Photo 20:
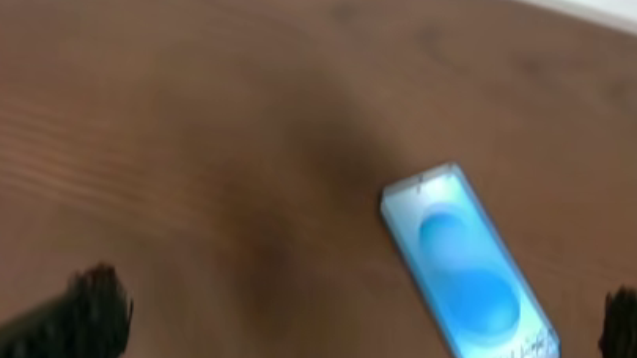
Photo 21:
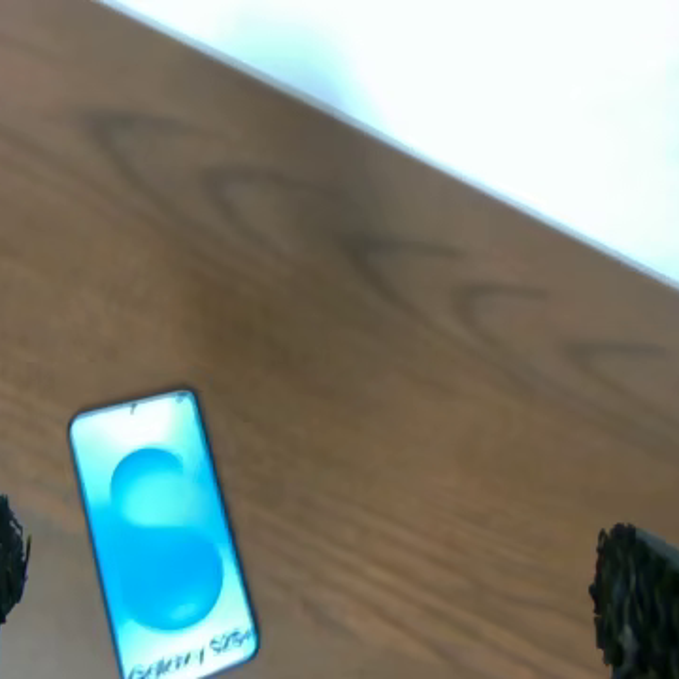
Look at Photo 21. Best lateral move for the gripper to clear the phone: right.
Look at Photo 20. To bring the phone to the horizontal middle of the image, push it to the left.
